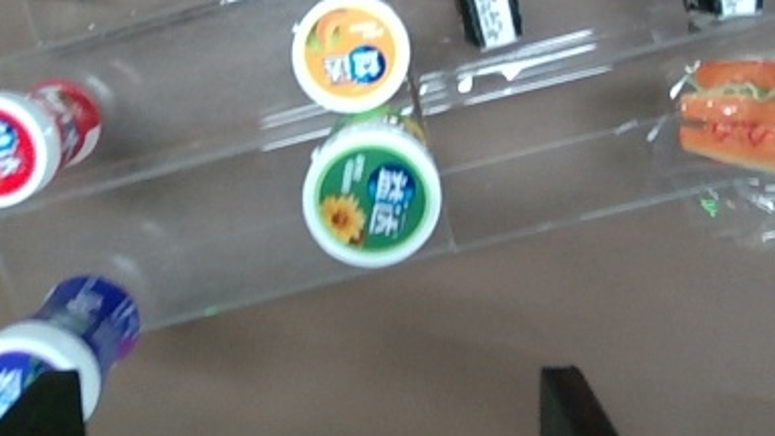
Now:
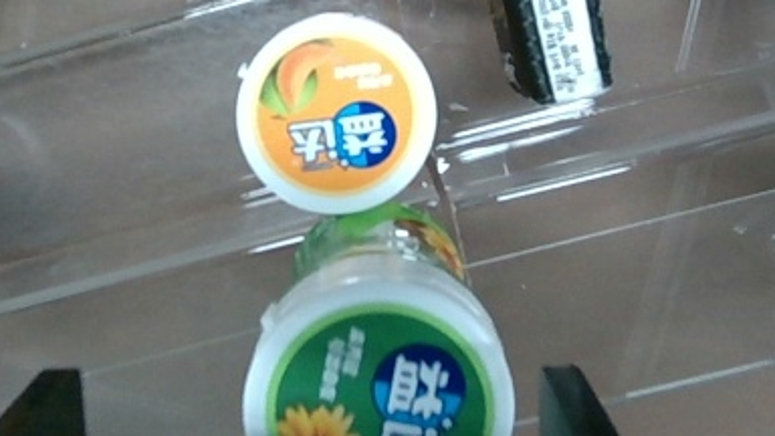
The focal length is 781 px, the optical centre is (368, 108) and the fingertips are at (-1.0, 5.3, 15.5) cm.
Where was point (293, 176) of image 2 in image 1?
[326, 89]
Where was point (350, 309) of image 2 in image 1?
[357, 147]
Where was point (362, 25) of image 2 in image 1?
[366, 0]
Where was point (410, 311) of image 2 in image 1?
[387, 148]
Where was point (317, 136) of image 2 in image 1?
[339, 65]
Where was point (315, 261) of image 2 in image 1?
[339, 130]
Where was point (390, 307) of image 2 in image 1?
[377, 145]
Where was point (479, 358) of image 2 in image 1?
[422, 172]
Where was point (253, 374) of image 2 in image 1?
[308, 180]
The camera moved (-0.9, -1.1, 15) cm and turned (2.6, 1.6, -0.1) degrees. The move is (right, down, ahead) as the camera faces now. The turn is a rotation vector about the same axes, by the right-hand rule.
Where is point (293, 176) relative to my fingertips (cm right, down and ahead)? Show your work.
In image 1: (326, 89)
Lens distortion: small
Corrected for the turn = (326, 89) rotated by (-2.6, -1.6, 0.1) degrees = (304, 124)
Shift in y = 124 − 176 = -52 px
Pixels from centre = 124 − 108 = 16 px
Depth = (focal length × move down − pixels from centre × move ahead) ÷ shift = (781 × (-1.1) − 16 × 15) ÷ (-52) = (-859.1 − 240) ÷ (-52) = -1099.1 ÷ (-52) = 21.1 cm
Right of the camera = (x − centre x) × depth ÷ focal length = (293 − 368) × 21.1 ÷ 781 = -2.0 cm
Down from the camera = (y − centre y) × depth ÷ focal length = (176 − 108) × 21.1 ÷ 781 = 1.8 cm
Offset = (right, down, depth) − fingertips = (-2.0, 1.8, 21.1) − (-1.0, 5.3, 15.5) = (-1.0, -3.5, 5.6) cm
Would closing now pinch that exact spot? no
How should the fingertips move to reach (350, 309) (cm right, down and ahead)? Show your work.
In image 1: (357, 147)
Lens distortion: small
Corrected for the turn = (357, 147) rotated by (-2.6, -1.6, 0.1) degrees = (335, 183)
Shift in y = 183 − 309 = -126 px
Pixels from centre = 183 − 108 = 75 px
Depth = (focal length × move down − pixels from centre × move ahead) ÷ shift = (781 × (-1.1) − 75 × 15) ÷ (-126) = (-859.1 − 1125) ÷ (-126) = -1984.1 ÷ (-126) = 15.7 cm
Right of the camera = (x − centre x) × depth ÷ focal length = (350 − 368) × 15.7 ÷ 781 = -0.4 cm
Down from the camera = (y − centre y) × depth ÷ focal length = (309 − 108) × 15.7 ÷ 781 = 4.0 cm
Offset = (right, down, depth) − fingertips = (-0.4, 4.0, 15.7) − (-1.0, 5.3, 15.5) = (0.6, -1.3, 0.2) cm
Would closing now pinch that exact spot? maybe
